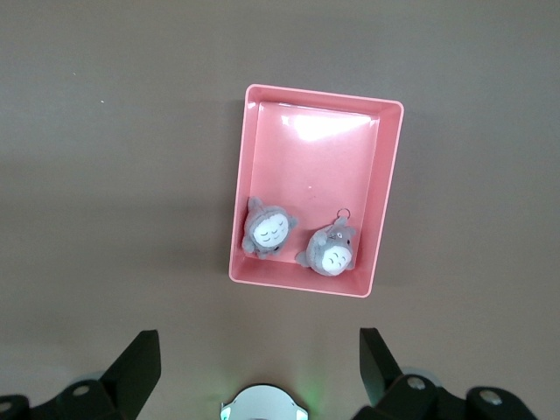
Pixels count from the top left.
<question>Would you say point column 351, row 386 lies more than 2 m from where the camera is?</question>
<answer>no</answer>
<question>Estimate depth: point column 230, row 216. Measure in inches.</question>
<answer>Close to 25.8 in.</answer>
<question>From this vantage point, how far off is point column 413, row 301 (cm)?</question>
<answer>Point column 413, row 301 sits about 67.7 cm away.</answer>
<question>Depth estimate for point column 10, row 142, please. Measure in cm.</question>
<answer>Approximately 64.3 cm.</answer>
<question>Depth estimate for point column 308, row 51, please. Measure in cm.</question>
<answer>Looks like 58.5 cm.</answer>
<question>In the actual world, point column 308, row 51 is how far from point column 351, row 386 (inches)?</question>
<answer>That's roughly 26.7 in.</answer>
